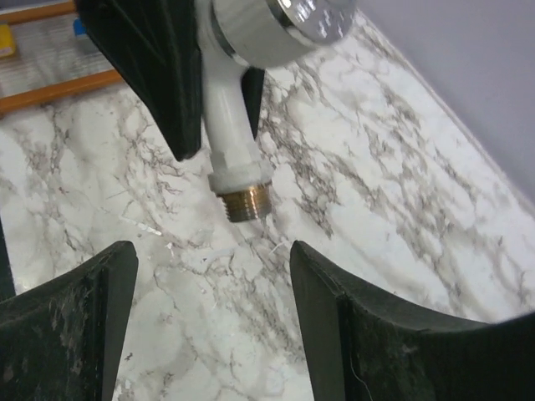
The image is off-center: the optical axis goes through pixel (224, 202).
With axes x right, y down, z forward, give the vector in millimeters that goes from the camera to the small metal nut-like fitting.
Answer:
(9, 0, 141)
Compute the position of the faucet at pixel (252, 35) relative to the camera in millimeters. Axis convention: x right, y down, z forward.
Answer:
(8, -50, 108)
